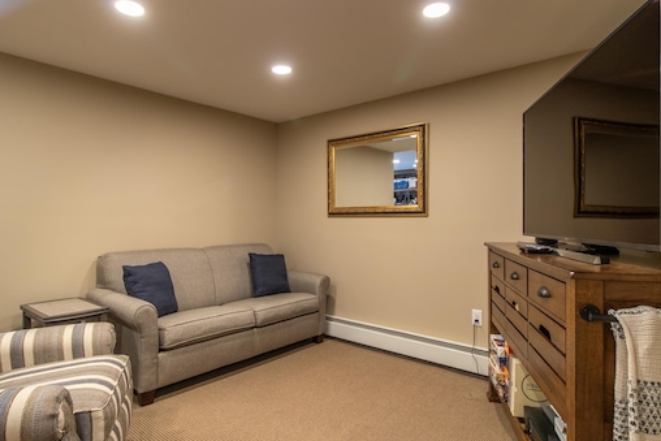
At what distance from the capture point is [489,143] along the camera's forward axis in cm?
286

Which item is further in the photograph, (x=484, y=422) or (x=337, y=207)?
(x=337, y=207)

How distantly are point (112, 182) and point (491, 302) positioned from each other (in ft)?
9.96

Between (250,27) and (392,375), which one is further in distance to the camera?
(392,375)

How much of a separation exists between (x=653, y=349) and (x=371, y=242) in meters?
2.61

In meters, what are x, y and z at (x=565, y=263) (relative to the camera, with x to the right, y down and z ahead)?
(0.83, 0.15, 1.33)

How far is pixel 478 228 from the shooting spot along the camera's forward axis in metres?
2.92

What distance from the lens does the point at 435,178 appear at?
315 centimetres

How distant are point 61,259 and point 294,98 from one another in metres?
2.33

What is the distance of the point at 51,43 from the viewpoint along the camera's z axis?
230 centimetres

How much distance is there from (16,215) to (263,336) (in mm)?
1971

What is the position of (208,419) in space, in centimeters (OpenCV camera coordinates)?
(-73, 119, 218)

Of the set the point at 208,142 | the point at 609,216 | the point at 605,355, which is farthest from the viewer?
the point at 208,142

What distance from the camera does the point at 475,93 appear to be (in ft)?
9.63

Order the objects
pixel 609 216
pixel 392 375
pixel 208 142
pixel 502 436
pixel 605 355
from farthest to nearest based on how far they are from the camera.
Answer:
pixel 208 142 > pixel 392 375 > pixel 502 436 > pixel 609 216 > pixel 605 355

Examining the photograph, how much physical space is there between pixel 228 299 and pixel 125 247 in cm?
99

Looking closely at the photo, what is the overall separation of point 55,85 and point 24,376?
2.16 metres

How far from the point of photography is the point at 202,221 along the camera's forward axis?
12.0ft

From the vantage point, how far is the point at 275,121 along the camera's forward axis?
14.3ft

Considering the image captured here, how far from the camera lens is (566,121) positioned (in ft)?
5.62

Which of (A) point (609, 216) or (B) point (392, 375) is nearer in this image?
(A) point (609, 216)

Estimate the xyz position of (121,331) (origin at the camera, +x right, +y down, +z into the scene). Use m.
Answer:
(-1.45, 0.76, 2.51)

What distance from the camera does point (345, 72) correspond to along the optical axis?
2828 millimetres
